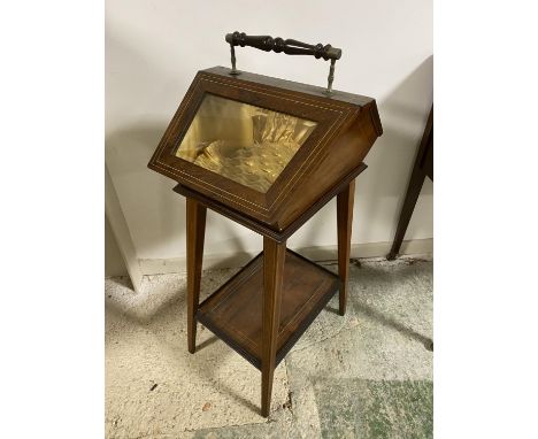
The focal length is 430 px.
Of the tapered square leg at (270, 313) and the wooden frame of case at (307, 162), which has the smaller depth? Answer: wooden frame of case
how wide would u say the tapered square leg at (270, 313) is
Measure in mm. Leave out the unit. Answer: 34
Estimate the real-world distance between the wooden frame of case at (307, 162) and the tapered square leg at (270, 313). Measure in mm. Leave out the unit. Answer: 355
